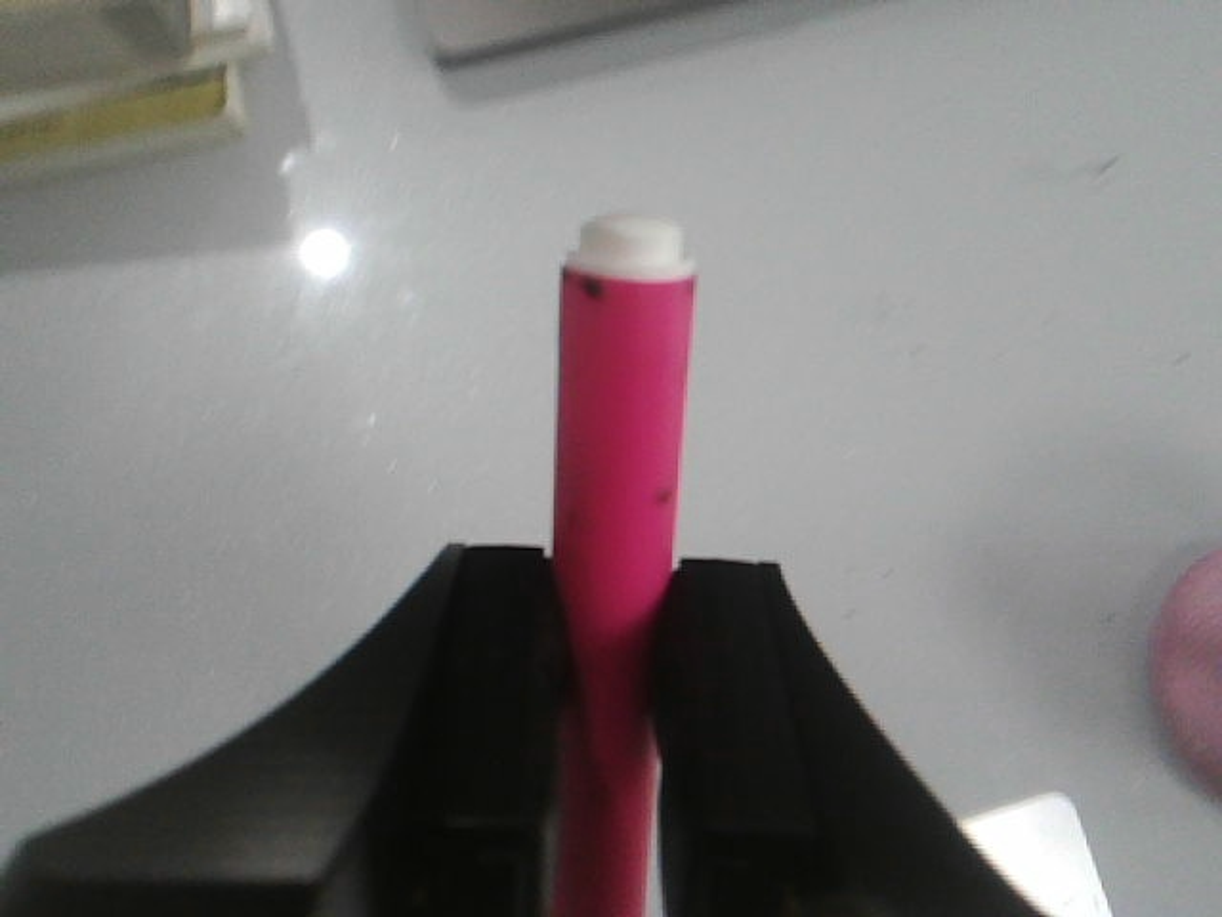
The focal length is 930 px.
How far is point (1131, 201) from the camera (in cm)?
31.9
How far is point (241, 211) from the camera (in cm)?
29.8
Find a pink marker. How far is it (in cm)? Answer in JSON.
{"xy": [631, 277], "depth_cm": 9.1}
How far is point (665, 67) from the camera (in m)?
0.318
